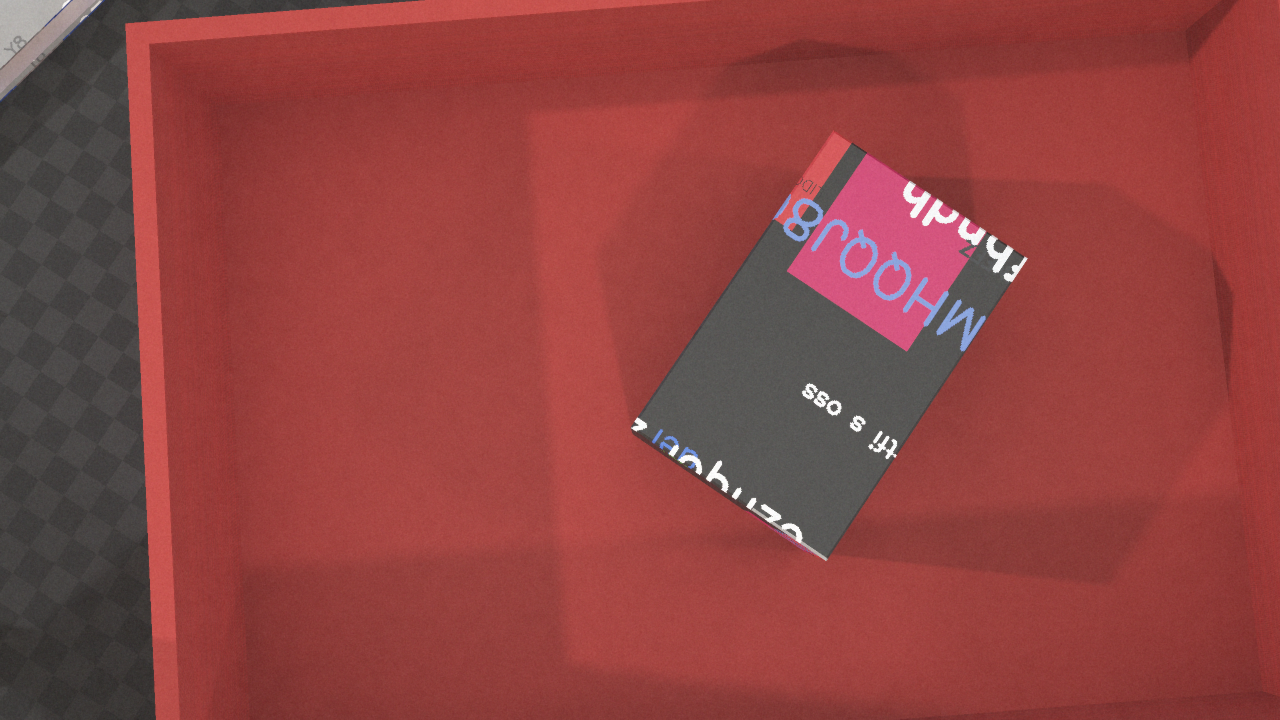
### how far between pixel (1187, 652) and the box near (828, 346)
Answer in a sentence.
In the real scene, pixel (1187, 652) and the box near (828, 346) are separated by 183 mm, point to point.

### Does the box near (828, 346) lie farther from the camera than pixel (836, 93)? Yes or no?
No.

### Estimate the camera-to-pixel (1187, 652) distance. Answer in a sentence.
Pixel (1187, 652) lies at roughly 490 mm from the camera.

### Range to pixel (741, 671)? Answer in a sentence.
Looking through the camera, pixel (741, 671) is about 491 mm away.

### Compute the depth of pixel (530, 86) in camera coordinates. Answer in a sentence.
The depth of pixel (530, 86) is 511 mm.

